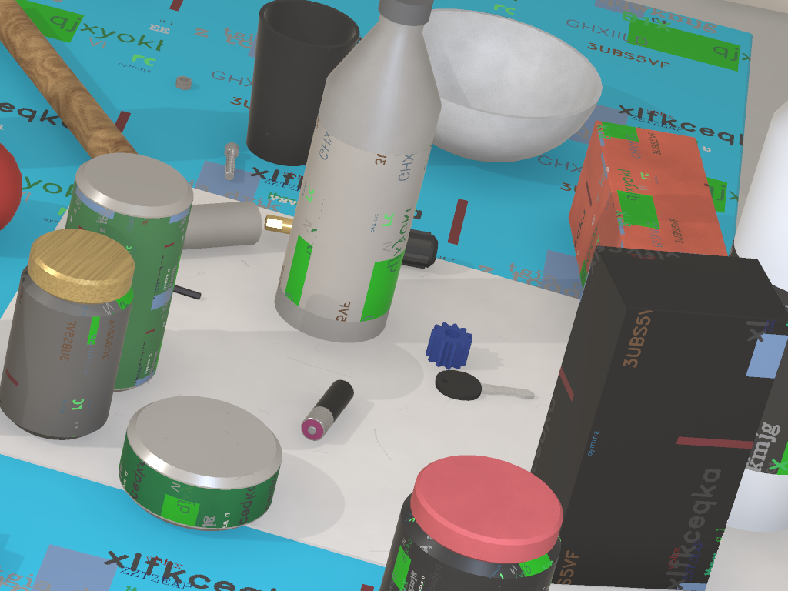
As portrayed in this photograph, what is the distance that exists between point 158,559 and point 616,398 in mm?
255

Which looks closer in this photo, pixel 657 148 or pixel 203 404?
pixel 203 404

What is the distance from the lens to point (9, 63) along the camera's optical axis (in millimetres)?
2178

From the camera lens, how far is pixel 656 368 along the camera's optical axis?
1.732m

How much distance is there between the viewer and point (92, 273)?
1765 mm

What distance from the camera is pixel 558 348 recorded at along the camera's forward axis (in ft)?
6.610

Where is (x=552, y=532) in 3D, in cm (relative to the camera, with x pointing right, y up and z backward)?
(8.0, -11.9, -165.9)

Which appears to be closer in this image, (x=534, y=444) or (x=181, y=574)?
(x=181, y=574)

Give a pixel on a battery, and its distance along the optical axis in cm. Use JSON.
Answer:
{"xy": [327, 410], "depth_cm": 187.1}

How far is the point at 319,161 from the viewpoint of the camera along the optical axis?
1920 mm

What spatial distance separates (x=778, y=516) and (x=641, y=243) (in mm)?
204

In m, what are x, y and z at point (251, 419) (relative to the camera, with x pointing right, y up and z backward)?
(-0.078, -0.068, -1.806)

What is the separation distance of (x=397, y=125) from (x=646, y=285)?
0.226m

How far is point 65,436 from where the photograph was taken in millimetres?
1804

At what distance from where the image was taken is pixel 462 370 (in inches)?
77.47

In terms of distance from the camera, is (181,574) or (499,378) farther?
(499,378)

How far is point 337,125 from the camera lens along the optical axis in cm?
190.1

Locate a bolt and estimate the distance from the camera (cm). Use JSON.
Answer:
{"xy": [231, 157], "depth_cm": 211.9}

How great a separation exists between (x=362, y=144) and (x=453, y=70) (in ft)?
1.256
